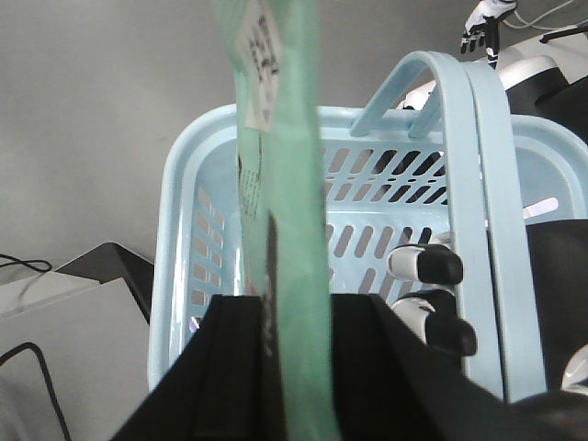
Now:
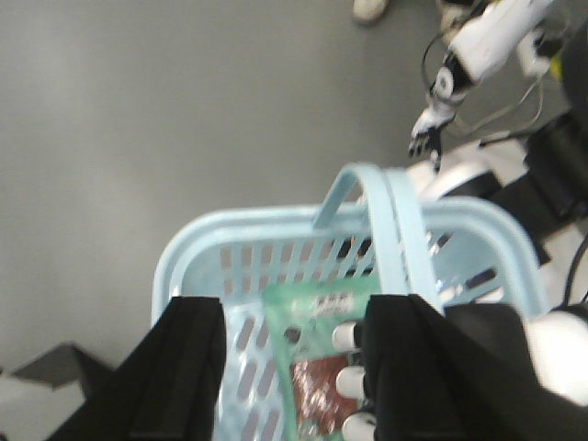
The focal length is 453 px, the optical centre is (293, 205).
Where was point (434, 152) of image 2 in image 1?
[489, 47]
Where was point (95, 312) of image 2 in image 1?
[132, 215]
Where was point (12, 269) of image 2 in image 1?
[50, 172]
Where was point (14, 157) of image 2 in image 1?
[40, 57]
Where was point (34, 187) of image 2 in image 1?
[63, 89]
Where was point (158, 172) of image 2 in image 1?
[186, 73]
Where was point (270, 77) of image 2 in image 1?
out of view
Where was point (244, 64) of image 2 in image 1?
out of view
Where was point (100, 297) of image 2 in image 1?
[136, 200]
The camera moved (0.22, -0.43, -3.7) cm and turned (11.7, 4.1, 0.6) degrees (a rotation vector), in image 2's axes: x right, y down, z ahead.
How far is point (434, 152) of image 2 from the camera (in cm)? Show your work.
In image 1: (489, 47)
Lens distortion: small
With the camera's turn undone = (489, 47) rotated by (-11.7, -4.1, -0.6) degrees = (442, 146)
Disparity in x = 442 - 434 = 8 px, too small to triangulate
Estimated depth ≈ 102.0 cm
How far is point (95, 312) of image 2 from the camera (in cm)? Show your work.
In image 1: (132, 215)
Lens distortion: small
With the camera's turn undone = (132, 215) rotated by (-11.7, -4.1, -0.6) degrees = (90, 313)
Disparity in x = 90 - 95 = -5 px, too small to triangulate
Estimated depth ≈ 112.3 cm
